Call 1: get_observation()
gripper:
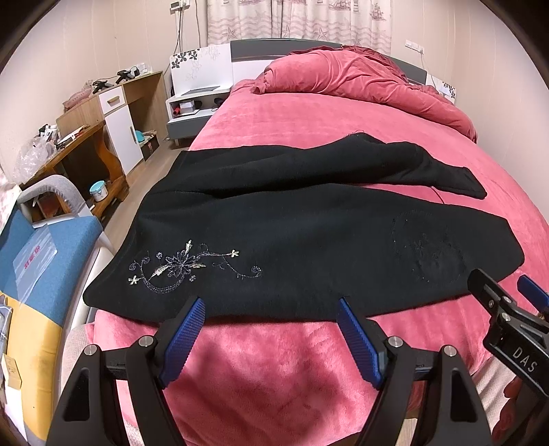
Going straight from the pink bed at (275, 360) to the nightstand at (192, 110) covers 1.895 meters.
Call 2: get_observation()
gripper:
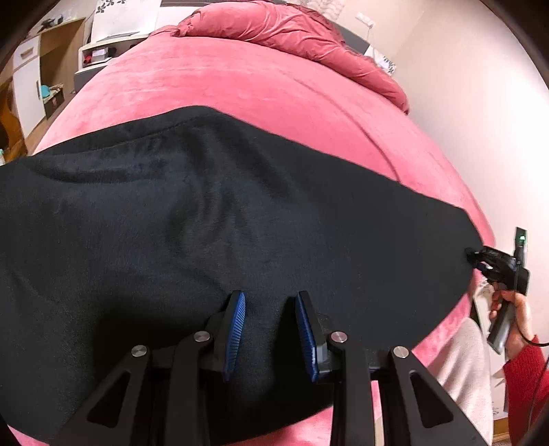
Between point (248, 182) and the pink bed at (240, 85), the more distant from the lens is the pink bed at (240, 85).
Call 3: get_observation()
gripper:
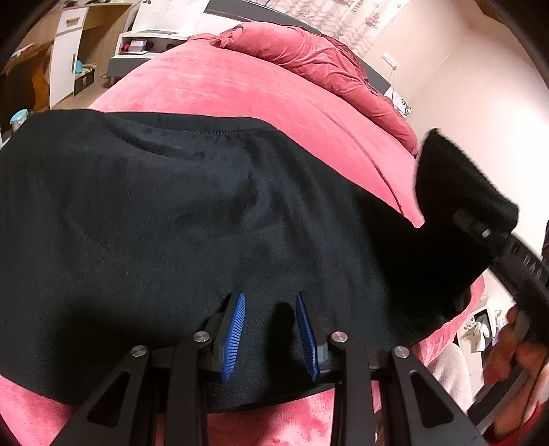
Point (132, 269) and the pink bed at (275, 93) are 0.533 meters apart.
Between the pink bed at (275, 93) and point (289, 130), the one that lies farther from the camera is the pink bed at (275, 93).
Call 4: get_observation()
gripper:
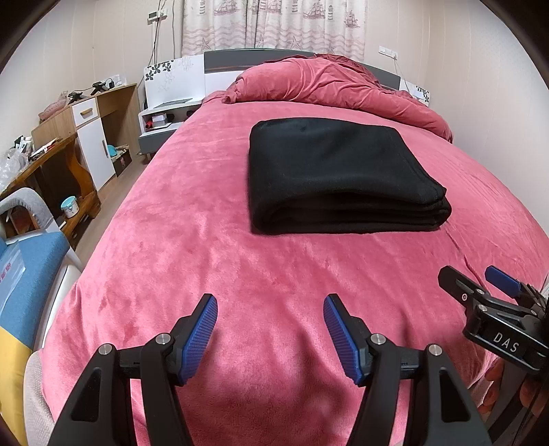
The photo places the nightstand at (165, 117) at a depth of 1.414 meters.
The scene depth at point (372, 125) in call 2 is 0.462 meters.
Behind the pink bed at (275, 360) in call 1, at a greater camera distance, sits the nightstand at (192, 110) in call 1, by 1.295 meters.
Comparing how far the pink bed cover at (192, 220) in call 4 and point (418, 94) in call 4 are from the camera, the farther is point (418, 94) in call 4.
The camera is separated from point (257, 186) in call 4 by 0.226 meters.
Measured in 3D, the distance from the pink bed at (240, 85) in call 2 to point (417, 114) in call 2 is 2.292 meters.
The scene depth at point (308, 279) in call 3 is 0.149 meters.
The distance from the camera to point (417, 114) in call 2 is 1.546 meters.
